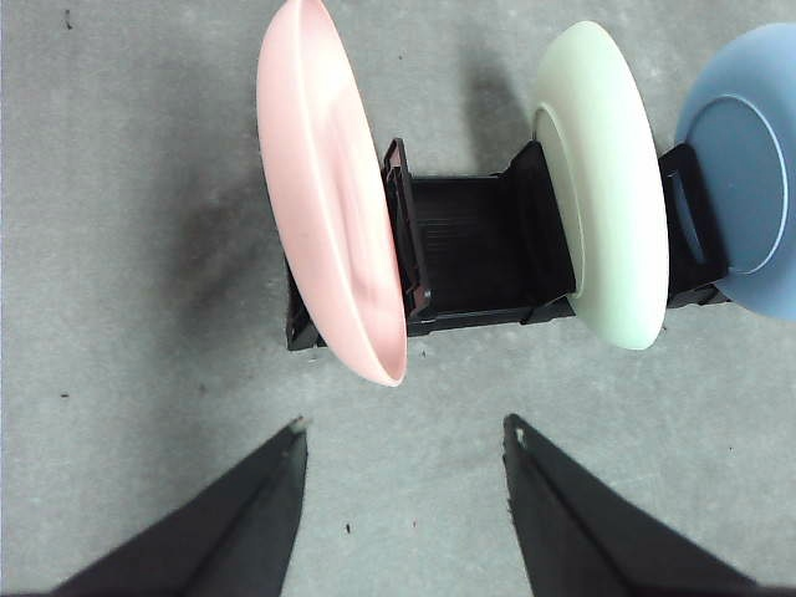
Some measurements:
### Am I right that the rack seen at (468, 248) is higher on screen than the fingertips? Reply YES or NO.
YES.

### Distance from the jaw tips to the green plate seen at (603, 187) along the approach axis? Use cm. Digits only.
17.8

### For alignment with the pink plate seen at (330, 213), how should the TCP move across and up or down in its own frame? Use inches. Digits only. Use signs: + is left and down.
[+1.2, -1.1]

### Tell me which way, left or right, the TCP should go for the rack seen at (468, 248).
right

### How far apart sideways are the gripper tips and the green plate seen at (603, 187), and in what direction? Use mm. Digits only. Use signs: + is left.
-96

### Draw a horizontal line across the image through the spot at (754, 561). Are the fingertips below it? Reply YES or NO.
NO.

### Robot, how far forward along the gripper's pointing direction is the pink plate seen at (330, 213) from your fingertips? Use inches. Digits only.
4.0

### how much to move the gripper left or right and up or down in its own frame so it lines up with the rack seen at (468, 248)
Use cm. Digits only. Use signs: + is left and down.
[-4.4, +4.1]

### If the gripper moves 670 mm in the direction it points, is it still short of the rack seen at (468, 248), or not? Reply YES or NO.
NO.

